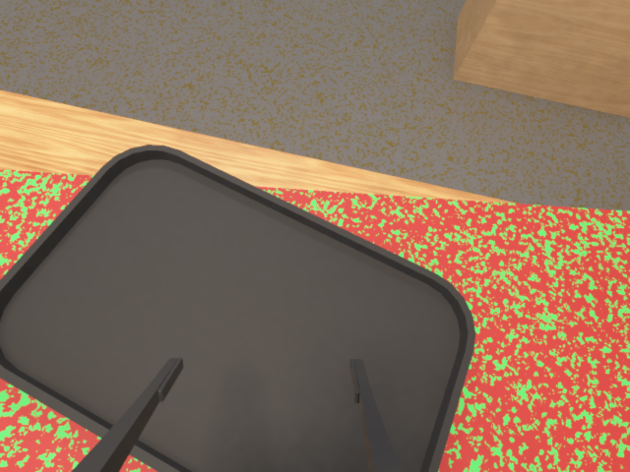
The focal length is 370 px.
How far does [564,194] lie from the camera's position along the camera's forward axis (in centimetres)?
143.9

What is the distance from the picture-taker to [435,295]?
0.944 ft

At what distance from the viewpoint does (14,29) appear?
1537mm

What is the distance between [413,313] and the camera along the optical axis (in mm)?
281

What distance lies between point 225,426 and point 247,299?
8.4 centimetres

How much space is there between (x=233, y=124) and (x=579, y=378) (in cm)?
138.1

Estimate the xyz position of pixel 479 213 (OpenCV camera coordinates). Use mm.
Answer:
(144, -19, 324)

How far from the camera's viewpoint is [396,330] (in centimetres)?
27.4

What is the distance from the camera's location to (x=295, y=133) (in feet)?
4.75

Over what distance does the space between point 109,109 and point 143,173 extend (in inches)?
53.28

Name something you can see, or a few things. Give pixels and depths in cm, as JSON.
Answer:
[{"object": "tray", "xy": [232, 323], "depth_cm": 26.7}]

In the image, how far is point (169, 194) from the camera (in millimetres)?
303

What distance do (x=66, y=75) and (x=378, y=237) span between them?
5.512 feet

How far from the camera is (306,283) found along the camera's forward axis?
28.3 cm

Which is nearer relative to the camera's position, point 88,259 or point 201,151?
point 88,259

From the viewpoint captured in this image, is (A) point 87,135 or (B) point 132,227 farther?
(A) point 87,135

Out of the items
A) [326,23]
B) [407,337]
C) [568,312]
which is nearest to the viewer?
[407,337]

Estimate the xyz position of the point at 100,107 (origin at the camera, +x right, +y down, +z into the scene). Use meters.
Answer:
(-0.819, -0.492, 1.419)
